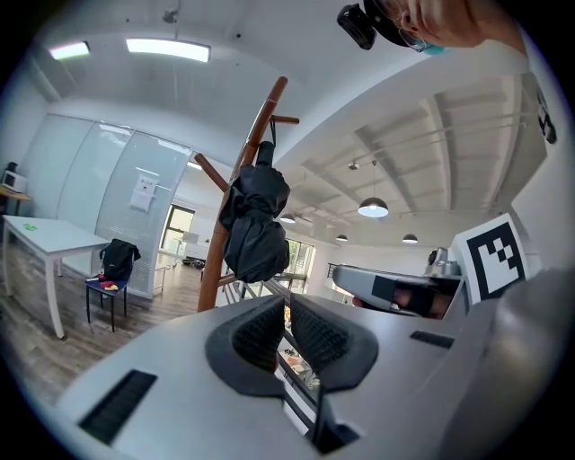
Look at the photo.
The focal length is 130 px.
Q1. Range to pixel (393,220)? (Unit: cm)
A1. Approximately 459.5 cm.

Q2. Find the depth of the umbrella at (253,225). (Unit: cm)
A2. Approximately 19.1 cm.

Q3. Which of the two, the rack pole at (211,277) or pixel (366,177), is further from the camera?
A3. Pixel (366,177).

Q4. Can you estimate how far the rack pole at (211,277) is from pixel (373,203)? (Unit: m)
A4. Approximately 2.504 m.

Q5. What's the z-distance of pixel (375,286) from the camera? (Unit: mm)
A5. Approximately 109 mm.

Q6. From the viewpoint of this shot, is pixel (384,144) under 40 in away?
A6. No.

